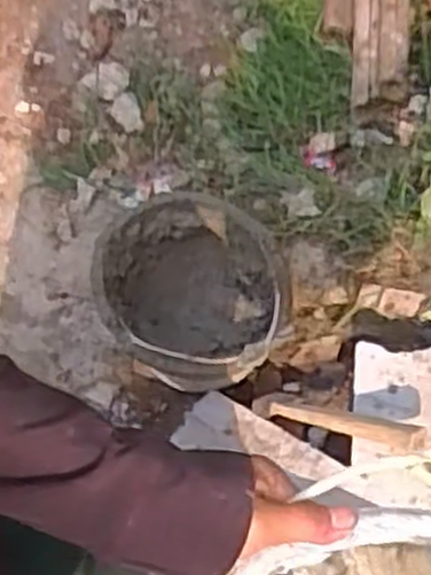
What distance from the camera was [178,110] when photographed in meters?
1.655

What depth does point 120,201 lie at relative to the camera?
1.599 metres

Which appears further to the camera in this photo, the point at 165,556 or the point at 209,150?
the point at 209,150

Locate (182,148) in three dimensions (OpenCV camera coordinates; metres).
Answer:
(-0.053, -0.232, 1.615)

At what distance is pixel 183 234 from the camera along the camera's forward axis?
4.449ft

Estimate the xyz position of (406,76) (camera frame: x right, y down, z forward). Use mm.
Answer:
(315, -340, 1530)

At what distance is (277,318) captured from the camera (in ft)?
3.907

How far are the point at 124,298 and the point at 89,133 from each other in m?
0.462

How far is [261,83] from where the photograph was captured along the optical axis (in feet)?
5.173

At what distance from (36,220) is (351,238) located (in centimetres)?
55.3

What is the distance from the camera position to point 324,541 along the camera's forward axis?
45.5cm

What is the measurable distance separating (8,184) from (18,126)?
0.122m

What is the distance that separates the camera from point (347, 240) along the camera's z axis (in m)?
1.415

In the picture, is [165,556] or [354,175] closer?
[165,556]

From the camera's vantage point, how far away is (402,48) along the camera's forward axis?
1.485 m

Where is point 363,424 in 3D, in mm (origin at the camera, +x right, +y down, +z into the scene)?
(201, 184, 1199)

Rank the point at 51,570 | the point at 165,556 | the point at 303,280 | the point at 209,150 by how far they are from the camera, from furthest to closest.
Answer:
the point at 209,150
the point at 303,280
the point at 51,570
the point at 165,556

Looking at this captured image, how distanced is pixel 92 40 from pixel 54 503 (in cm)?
148.7

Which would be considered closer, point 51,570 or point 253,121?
point 51,570

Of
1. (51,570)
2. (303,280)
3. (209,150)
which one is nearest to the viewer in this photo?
(51,570)

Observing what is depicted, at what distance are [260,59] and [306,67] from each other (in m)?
0.088

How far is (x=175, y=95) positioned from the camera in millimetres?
1676

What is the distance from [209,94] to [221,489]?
4.389 ft
